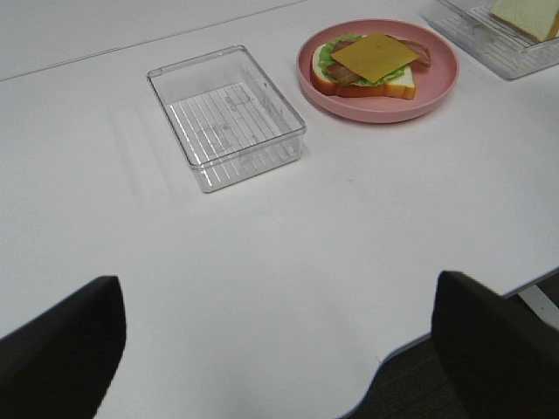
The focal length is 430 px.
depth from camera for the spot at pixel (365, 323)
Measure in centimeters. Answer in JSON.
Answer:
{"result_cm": 36.9}
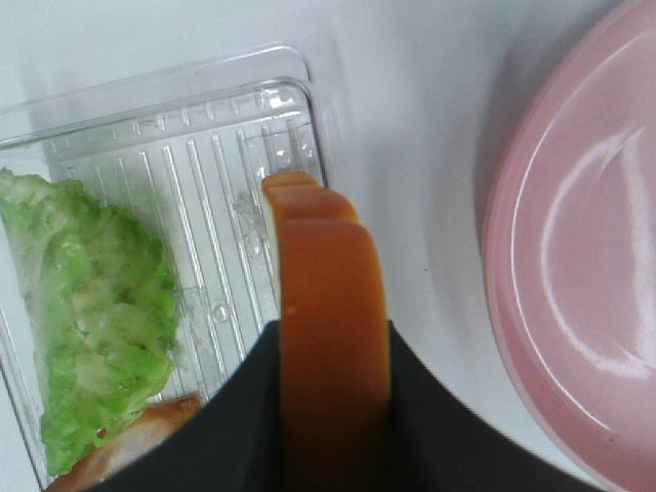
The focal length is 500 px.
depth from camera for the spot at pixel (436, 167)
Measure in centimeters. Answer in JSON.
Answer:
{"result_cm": 21.1}
